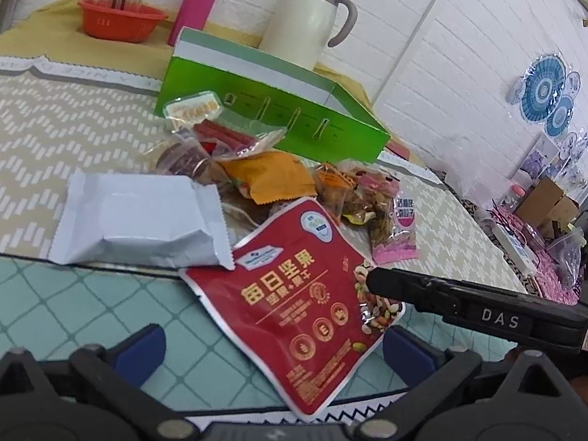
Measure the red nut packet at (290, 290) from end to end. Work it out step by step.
Actual size ≈ 10.5 cm
Edge pixels: (248, 236), (354, 373)
Size in pixels = √((354 − 248)² + (373 − 236)²) = 173 px
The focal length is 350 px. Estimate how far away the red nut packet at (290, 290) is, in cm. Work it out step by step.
Distance from the camera = focal length × actual size / size in pixels = 350 × 10.5 / 173 = 21.2 cm
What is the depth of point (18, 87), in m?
0.26
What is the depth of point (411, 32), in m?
0.75
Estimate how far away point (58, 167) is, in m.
0.21
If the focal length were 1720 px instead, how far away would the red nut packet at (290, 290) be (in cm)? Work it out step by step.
Distance from the camera = focal length × actual size / size in pixels = 1720 × 10.5 / 173 = 104.4 cm
